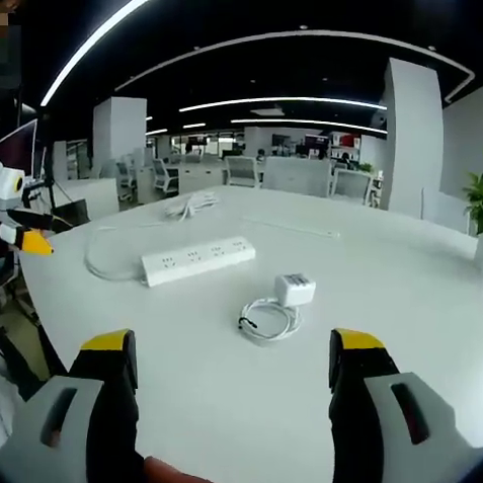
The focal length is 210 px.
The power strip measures 50 mm across.
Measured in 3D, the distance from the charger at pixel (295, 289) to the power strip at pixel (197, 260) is 169 mm.
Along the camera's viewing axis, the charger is 262 mm out.
